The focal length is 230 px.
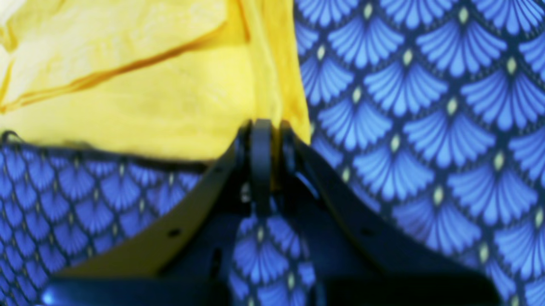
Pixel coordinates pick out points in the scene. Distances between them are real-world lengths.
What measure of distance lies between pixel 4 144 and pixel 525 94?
32.7 centimetres

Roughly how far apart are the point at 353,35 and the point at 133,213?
16.5 cm

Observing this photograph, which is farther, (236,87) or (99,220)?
(99,220)

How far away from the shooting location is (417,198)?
10.5 centimetres

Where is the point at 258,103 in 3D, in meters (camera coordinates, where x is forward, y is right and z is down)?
(0.118, -0.007, -0.025)

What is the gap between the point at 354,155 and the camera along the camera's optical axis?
11.2cm

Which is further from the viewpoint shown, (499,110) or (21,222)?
(21,222)

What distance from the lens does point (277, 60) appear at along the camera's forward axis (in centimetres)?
11.8

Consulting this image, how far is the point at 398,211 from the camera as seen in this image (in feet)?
0.35

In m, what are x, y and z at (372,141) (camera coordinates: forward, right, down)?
(0.110, 0.047, -0.005)

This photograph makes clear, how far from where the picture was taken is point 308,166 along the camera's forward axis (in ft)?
0.28

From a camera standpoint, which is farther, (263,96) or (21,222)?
(21,222)

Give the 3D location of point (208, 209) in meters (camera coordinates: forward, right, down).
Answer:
(0.066, -0.018, 0.016)

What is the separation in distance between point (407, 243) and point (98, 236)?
184 mm

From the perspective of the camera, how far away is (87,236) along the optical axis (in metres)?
0.16

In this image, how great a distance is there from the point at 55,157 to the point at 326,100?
194mm

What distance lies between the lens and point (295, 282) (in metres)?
0.12

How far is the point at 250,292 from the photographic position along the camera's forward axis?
13.0 centimetres

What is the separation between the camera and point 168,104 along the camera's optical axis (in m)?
0.13

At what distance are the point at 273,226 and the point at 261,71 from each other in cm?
8.2

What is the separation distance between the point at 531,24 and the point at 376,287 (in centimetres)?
12.5
